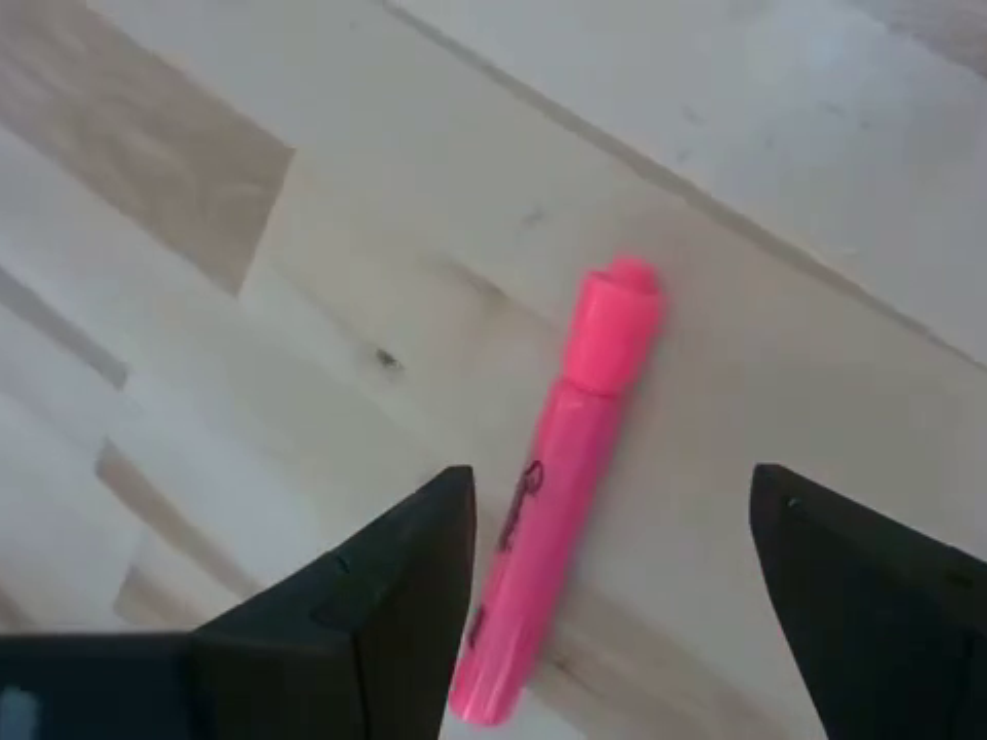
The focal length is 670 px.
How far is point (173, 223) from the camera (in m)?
0.195
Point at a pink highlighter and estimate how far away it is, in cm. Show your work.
Location: (552, 504)
Opposite edges: (519, 479), (593, 504)
Apparent size = sqrt((593 - 519)^2 + (504 - 479)^2) = 78 px
True size: about 1.8 cm
Depth = focal length * true size / apparent size = 670 * 1.8 / 78 = 15.5 cm
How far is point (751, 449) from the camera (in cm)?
15.1
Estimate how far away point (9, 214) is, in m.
0.217
